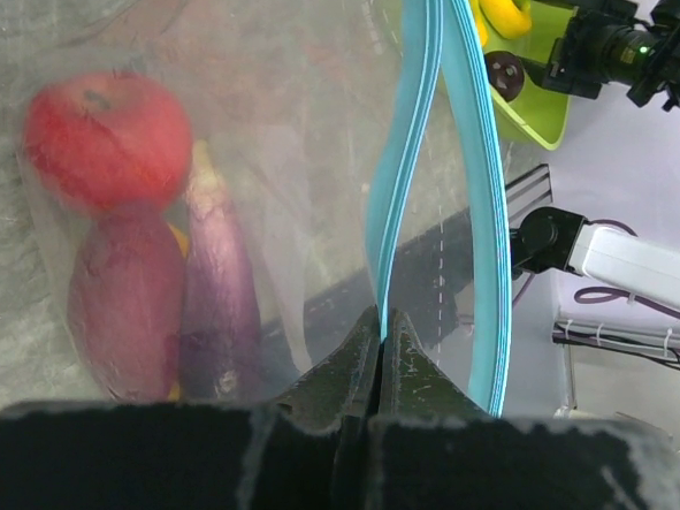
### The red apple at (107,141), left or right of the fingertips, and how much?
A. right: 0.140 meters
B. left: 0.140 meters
B

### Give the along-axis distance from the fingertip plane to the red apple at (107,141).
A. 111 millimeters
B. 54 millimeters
A

